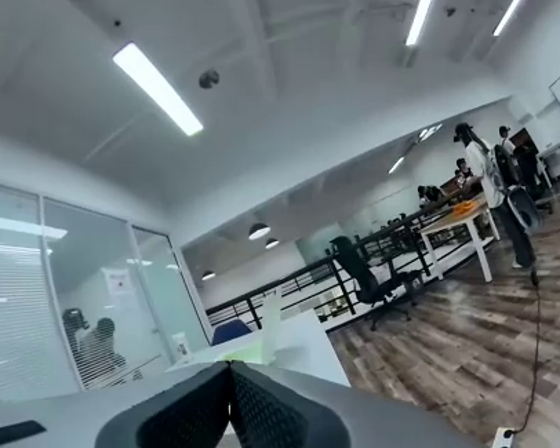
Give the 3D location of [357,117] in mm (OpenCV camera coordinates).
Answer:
(1296, -1716, 3312)

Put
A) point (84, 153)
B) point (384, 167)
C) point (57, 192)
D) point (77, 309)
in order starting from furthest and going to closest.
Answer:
point (384, 167)
point (84, 153)
point (57, 192)
point (77, 309)

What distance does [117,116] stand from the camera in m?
1.909

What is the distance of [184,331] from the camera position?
84.11 inches

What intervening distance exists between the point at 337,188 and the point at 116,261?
539.0 cm

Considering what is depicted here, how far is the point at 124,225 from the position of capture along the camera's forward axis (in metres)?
1.903

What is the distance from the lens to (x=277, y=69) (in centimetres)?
276.3

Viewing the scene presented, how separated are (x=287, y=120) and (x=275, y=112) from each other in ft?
0.910

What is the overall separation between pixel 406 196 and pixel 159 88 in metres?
5.919

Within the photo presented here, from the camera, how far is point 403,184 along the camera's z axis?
18.192 feet

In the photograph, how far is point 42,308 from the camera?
686 millimetres

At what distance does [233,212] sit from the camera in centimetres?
302.3

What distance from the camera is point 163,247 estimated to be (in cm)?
254.1

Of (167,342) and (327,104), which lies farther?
(327,104)

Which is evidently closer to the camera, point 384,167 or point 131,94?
point 131,94

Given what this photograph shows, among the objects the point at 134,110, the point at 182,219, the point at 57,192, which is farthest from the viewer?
the point at 182,219

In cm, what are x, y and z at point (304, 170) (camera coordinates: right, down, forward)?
(36.4, -79.0, 313.9)

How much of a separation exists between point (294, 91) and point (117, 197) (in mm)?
3113

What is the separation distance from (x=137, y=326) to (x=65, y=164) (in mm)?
1730

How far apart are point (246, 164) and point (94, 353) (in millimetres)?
3039

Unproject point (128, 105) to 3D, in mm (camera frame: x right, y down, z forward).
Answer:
(-1654, -1472, 1911)

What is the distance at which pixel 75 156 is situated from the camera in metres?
1.483

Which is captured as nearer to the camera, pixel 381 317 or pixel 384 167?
pixel 381 317
